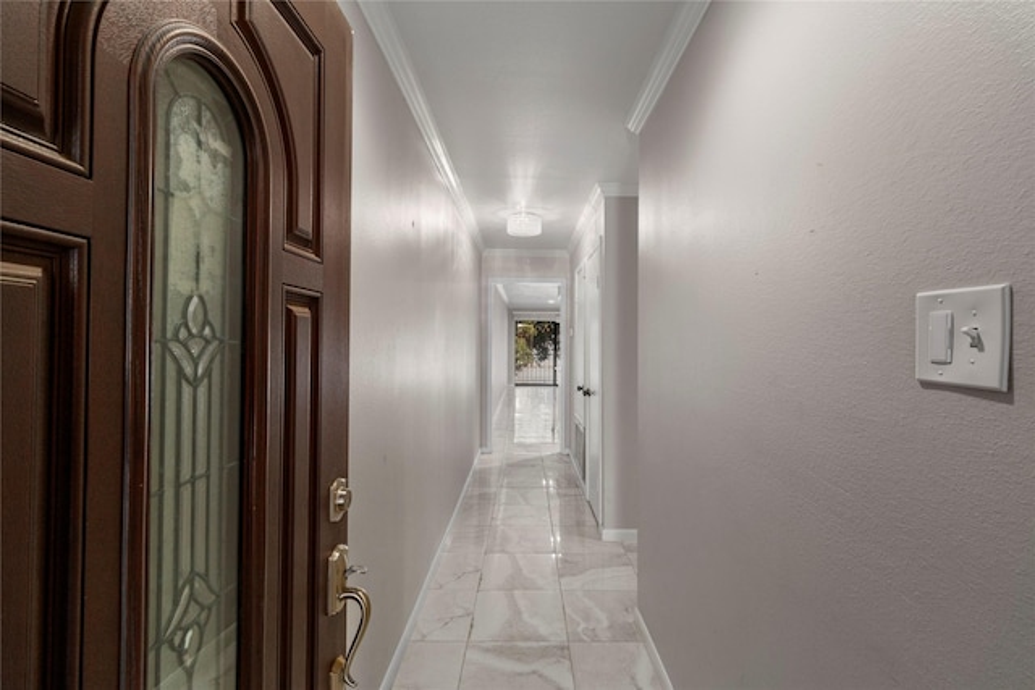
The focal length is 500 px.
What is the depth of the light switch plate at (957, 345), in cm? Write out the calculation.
Endpoints: (967, 287), (967, 388)
Real size: about 13.5 cm
Apparent size = 388 - 287 = 101 px
Distance from the camera = focal length * real size / apparent size = 500 * 13.5 / 101 = 66.8 cm
